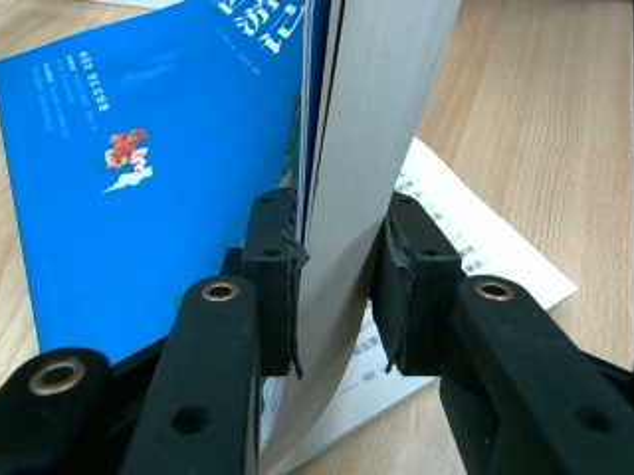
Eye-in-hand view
Q: Is the camera more than 10 in away from the book at (169, 169)? Not visible? Then just say "None".
A: Nope
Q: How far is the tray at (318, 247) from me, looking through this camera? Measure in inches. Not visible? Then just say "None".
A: None
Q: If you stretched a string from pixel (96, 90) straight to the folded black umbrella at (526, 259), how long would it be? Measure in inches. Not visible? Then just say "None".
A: None
